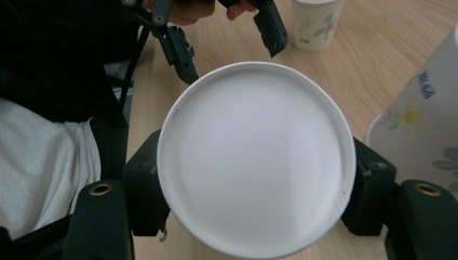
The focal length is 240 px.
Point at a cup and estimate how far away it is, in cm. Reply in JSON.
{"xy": [315, 25], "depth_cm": 30.5}
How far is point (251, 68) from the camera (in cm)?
7.5
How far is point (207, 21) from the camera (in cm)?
45.0
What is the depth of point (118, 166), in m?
0.340
